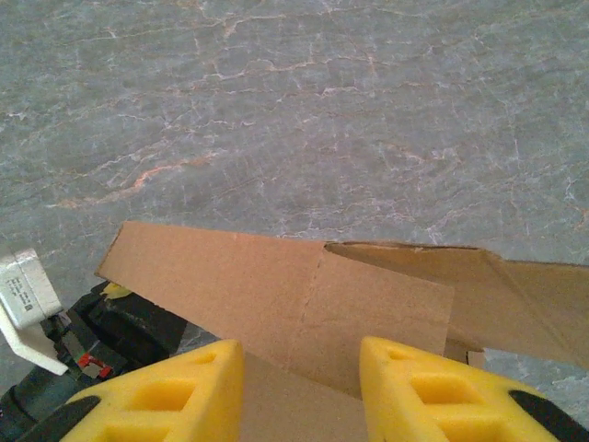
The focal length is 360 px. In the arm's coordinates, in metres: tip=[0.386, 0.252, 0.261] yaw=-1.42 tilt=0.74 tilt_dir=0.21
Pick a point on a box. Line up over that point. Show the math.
Box: pixel (299, 301)
Where the gripper would land: (302, 349)
Gap right in the picture ≈ -0.001 m
Gap up in the picture ≈ 0.014 m
Picture right, in the arm's axes = (cos(yaw), sin(yaw)) = (cos(-1.42), sin(-1.42)) = (0.150, -0.989)
Picture up, in the arm's axes = (-sin(yaw), cos(yaw)) = (0.989, 0.150)
Move = gap right × picture right + gap up × picture up = -0.001 × (0.150, -0.989) + 0.014 × (0.989, 0.150) = (0.014, 0.003) m
Target = tip + move = (0.386, 0.252) + (0.014, 0.003) = (0.400, 0.255) m
Length of the move = √(0.014² + 0.003²) = 0.014 m
Lined up to begin with (within 0.02 m)? 0.014 < 0.02, so yes
